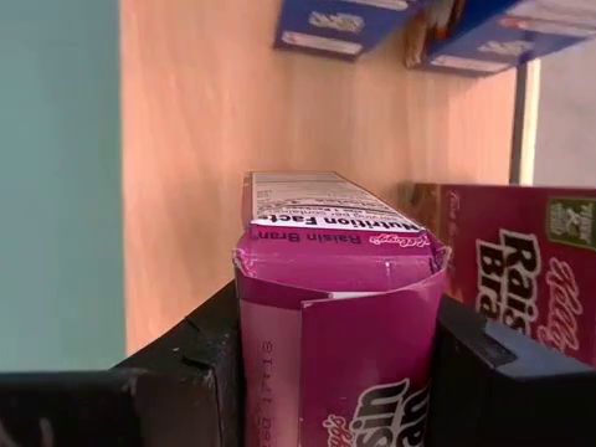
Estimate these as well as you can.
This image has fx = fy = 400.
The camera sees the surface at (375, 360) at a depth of 6.9 cm.
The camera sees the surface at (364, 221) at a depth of 8.2 cm.
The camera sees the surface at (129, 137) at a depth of 20.0 cm.
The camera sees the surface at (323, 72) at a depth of 20.8 cm.
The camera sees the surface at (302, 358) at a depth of 6.8 cm.
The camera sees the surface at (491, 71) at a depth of 19.4 cm.
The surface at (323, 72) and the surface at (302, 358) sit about 17.2 cm from each other.
